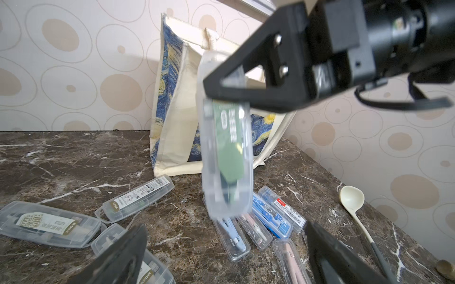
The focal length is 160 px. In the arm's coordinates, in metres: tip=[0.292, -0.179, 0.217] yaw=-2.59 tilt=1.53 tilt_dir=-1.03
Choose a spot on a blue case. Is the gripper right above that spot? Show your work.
Blue case: at (274, 221)
Spot straight below the gripper: below the image
Error right in the image: about 0.172 m
Error up in the image: about 0.174 m
Image right, in the arm's axes = (cos(yaw), sin(yaw)) = (cos(-2.59), sin(-2.59)) = (-0.852, -0.524)
Image up, in the arm's axes = (-sin(yaw), cos(yaw)) = (0.524, -0.852)
Move = error right * image right + error up * image up = 0.172 * (-0.852, -0.524) + 0.174 * (0.524, -0.852) = (-0.055, -0.238) m
Target = tip + move = (0.292, -0.179) + (-0.055, -0.238) = (0.237, -0.417) m
Distance to move = sqrt((-0.055)^2 + (-0.238)^2) = 0.244 m
Lined up (within 0.02 m)? 0.244 >= 0.02, so no
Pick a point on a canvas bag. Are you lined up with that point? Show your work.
Canvas bag: at (173, 113)
Spot straight below the gripper: below the image
Error right in the image: about -0.088 m
Error up in the image: about 0.208 m
Image right, in the arm's axes = (cos(yaw), sin(yaw)) = (cos(-2.59), sin(-2.59)) = (-0.852, -0.524)
Image up, in the arm's axes = (-sin(yaw), cos(yaw)) = (0.524, -0.852)
Move = error right * image right + error up * image up = -0.088 * (-0.852, -0.524) + 0.208 * (0.524, -0.852) = (0.184, -0.131) m
Target = tip + move = (0.292, -0.179) + (0.184, -0.131) = (0.476, -0.310) m
Distance to move = sqrt(0.184^2 + (-0.131)^2) = 0.226 m
Lined up (within 0.02 m)? 0.226 >= 0.02, so no
